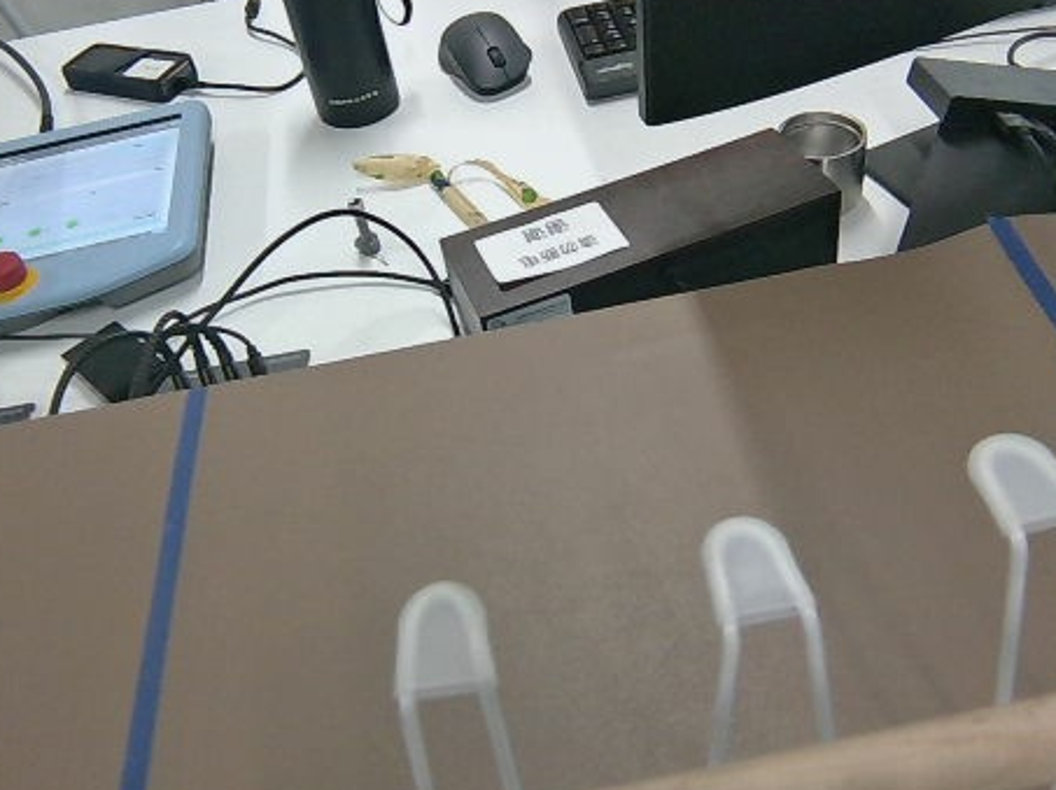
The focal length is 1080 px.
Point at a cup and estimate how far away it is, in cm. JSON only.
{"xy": [833, 138], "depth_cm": 70.7}
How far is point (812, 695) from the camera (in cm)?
36.9
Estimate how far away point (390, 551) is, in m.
0.439
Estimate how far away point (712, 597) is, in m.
0.402
